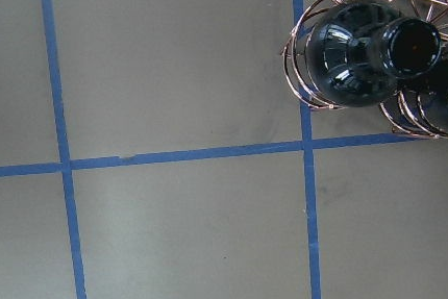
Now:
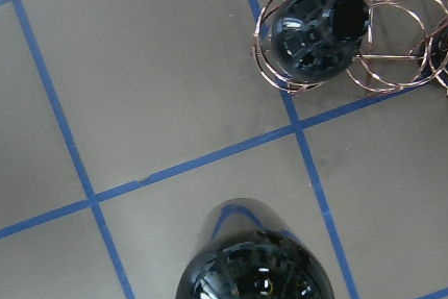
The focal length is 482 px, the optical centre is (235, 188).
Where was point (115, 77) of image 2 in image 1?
[124, 38]
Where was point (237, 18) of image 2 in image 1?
[274, 10]
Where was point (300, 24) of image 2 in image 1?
[348, 37]
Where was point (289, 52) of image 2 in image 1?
[325, 64]
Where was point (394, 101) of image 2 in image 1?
[418, 145]
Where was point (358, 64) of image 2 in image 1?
[396, 97]
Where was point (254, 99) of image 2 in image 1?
[270, 103]
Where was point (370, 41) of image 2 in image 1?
hidden
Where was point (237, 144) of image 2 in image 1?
[238, 146]
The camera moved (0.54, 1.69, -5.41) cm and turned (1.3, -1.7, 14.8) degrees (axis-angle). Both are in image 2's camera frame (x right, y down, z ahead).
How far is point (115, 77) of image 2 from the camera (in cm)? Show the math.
Match in image 1: (124, 38)
Lens distortion: small
Without the rotation = (124, 38) rotated by (-1.3, 1.7, -14.8) degrees = (107, 82)
Parallax in x = 107 - 115 = -8 px, too small to triangulate
Depth by eye ~ 52.7 cm
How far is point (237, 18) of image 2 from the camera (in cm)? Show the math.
Match in image 1: (274, 10)
Lens distortion: small
Without the rotation = (274, 10) rotated by (-1.3, 1.7, -14.8) degrees = (243, 16)
Parallax in x = 243 - 237 = 6 px, too small to triangulate
Depth by eye ~ 52.1 cm
